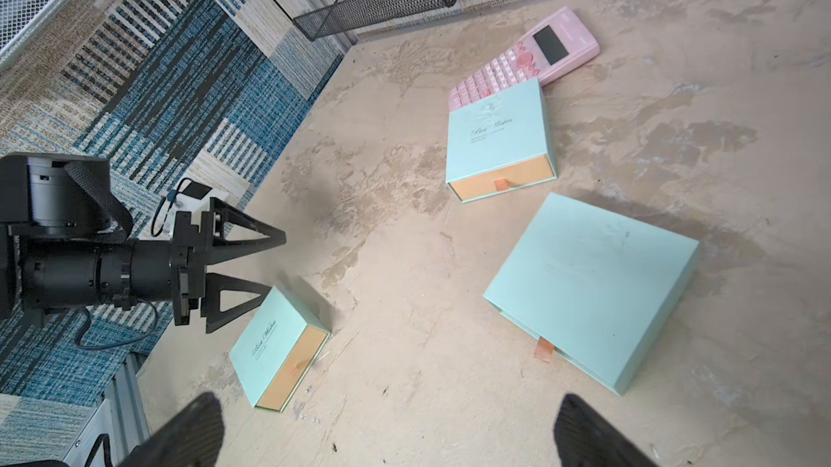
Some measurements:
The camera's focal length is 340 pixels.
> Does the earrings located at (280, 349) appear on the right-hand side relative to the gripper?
No.
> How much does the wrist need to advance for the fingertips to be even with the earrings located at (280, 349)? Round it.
0.20 meters.
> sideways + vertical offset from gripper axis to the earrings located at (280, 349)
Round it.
Left: 0.12 meters / down: 0.19 meters.
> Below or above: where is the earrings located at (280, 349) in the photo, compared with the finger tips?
Above.
